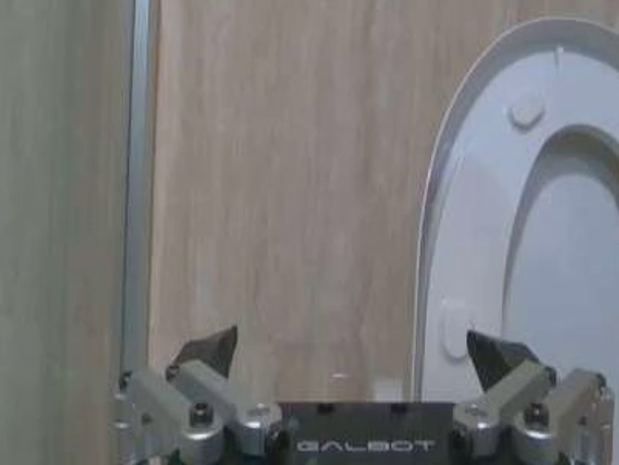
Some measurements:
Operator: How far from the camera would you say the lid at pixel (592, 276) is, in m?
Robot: 0.547 metres
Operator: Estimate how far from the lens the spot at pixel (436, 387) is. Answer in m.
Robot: 0.488 metres
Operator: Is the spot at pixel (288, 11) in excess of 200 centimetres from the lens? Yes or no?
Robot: No
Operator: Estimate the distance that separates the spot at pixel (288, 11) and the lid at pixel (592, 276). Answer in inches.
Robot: 21.2 inches
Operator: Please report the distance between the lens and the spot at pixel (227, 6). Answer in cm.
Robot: 81.9 centimetres
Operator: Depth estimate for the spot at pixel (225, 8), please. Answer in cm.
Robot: 81.9 centimetres
